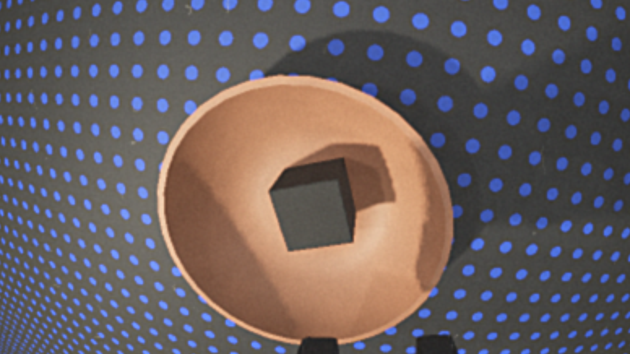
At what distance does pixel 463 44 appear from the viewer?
129 mm

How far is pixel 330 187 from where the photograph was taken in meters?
0.13

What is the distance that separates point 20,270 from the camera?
242 millimetres

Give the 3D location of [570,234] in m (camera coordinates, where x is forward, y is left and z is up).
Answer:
(0.149, -0.139, -0.032)

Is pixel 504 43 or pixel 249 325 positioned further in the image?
pixel 249 325

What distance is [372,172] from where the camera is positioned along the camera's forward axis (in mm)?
150

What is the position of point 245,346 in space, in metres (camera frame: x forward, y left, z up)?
(0.212, 0.050, -0.114)

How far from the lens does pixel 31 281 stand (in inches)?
9.59

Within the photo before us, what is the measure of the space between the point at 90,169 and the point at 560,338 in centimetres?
32.8

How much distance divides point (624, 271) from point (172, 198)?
0.27 m

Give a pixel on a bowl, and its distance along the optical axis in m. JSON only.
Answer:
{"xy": [244, 231], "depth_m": 0.170}

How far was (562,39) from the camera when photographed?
0.388 feet

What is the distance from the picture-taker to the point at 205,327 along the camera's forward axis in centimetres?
21.2

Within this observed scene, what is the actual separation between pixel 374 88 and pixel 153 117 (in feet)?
0.36

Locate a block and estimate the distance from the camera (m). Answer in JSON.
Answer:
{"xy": [314, 205], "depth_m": 0.130}

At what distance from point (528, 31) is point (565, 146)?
0.195 ft

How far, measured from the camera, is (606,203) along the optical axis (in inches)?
5.49
